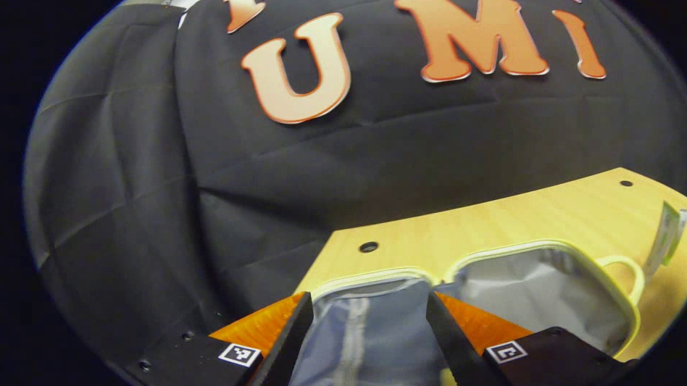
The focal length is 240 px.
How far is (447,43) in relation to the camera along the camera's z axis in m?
0.394

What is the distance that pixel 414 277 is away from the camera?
1.075 feet

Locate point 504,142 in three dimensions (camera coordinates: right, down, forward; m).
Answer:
(0.421, -0.157, 0.487)

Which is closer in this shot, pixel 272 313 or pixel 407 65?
pixel 272 313

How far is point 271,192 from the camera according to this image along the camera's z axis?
0.687 meters

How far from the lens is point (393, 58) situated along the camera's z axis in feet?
1.479

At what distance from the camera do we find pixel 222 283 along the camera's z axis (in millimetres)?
728

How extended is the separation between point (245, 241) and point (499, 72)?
0.975m

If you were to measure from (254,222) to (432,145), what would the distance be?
62.4cm

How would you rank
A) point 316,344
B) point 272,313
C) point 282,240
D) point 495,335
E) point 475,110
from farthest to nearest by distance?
1. point 282,240
2. point 475,110
3. point 316,344
4. point 272,313
5. point 495,335

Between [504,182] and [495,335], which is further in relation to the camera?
[504,182]

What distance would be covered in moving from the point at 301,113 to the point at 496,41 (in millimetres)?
555

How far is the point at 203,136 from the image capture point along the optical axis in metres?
0.659

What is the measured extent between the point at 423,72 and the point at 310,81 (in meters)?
0.281

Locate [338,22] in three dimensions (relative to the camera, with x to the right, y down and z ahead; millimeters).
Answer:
(-29, -496, 432)

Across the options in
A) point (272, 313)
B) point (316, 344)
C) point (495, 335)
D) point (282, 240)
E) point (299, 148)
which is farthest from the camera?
point (282, 240)

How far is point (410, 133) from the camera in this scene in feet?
1.767

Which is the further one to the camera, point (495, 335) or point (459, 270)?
point (459, 270)

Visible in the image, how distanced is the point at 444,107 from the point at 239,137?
1.926 ft

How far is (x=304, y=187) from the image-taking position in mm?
661

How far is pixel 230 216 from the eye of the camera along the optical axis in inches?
28.83

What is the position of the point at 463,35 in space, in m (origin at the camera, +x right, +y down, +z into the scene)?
(0.274, -0.437, 0.371)

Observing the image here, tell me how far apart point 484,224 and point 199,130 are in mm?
925
